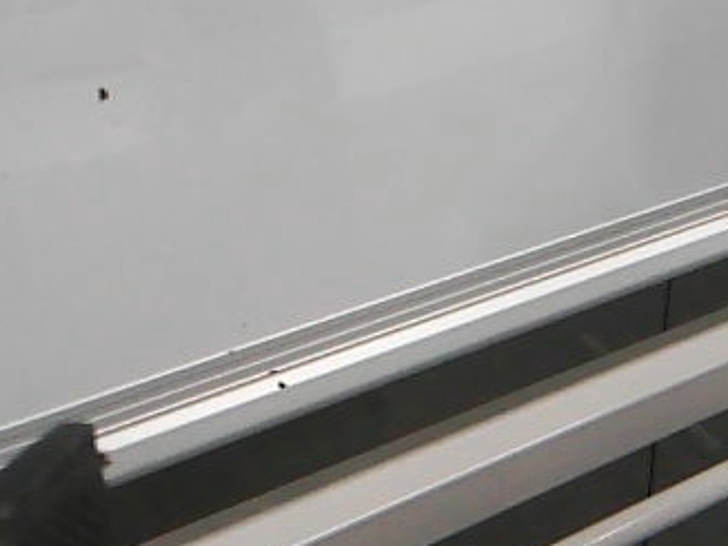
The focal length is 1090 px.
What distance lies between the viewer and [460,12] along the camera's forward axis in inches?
8.26

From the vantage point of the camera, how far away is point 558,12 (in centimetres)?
22.0

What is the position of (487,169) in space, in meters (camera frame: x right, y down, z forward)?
(0.026, -0.022, 0.233)

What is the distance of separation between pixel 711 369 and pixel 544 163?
0.098 metres

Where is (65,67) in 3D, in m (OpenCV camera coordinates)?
(-0.048, -0.033, 0.180)

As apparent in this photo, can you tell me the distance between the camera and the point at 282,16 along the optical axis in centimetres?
19.4

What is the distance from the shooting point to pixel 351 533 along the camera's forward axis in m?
0.265

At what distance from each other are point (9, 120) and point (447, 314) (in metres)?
0.107

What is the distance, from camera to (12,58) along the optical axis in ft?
0.576

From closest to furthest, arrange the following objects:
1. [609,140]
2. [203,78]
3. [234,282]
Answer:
[203,78], [234,282], [609,140]

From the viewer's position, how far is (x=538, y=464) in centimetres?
28.8

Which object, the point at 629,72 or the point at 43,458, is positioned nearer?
the point at 43,458

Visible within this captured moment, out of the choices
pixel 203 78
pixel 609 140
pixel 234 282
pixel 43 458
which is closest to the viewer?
pixel 43 458

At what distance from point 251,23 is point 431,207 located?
61mm

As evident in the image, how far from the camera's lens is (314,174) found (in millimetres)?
213

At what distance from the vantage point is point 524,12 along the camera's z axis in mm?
217

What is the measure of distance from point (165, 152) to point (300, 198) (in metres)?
0.030

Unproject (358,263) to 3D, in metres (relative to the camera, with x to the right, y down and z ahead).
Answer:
(-0.001, -0.002, 0.231)

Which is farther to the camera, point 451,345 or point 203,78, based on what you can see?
point 451,345

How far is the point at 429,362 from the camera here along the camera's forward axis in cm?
25.1

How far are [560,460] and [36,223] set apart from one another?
0.158 m

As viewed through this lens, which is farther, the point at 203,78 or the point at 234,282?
the point at 234,282
